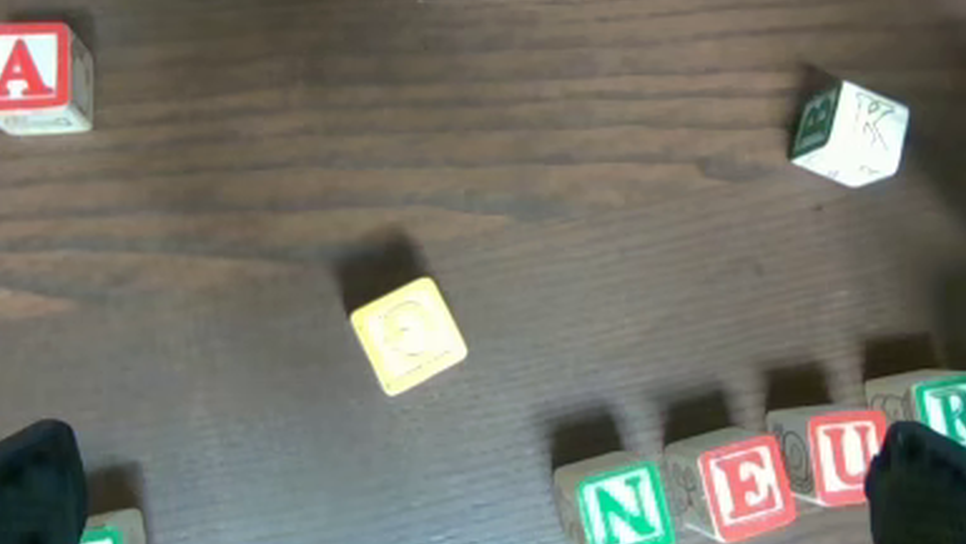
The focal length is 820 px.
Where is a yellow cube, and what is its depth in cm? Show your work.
Position in the image: (410, 339)
Edge pixels: (388, 294), (430, 377)
Size in the image = √((430 − 388)² + (377 − 294)²) = 93 px
Real size ≈ 3.0 cm
Distance from the camera = focal length × real size / size in the image = 820 × 3.0 / 93 = 26.5 cm
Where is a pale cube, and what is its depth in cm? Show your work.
Position in the image: (851, 121)
Edge pixels: (834, 178), (870, 93)
Size in the image = √((870 − 834)² + (178 − 93)²) = 92 px
Real size ≈ 3.6 cm
Distance from the camera = focal length × real size / size in the image = 820 × 3.6 / 92 = 32.1 cm
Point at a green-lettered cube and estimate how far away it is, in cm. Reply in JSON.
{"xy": [610, 485], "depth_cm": 27.1}
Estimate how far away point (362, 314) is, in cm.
26.9
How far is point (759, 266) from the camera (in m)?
0.33
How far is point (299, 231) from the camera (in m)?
0.30
